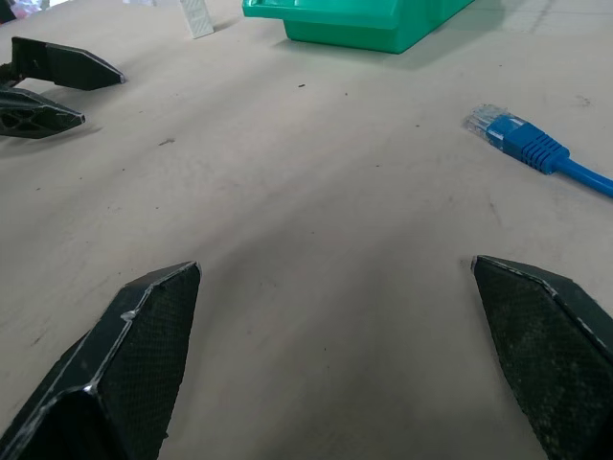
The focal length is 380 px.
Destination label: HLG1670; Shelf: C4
How far off is the plug at pixel (x=500, y=130) from the surface at (x=222, y=60)?
Roughly 20.0 cm
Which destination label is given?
The destination label given is HLG1670.
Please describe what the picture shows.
A pale, marked work surface holds a green plastic container and a blue cable with a clear-tipped connector, with dark gripper fingers in the foreground and another pair of dark pointed parts at the upper left.
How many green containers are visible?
One.
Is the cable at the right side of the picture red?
No, it is blue.
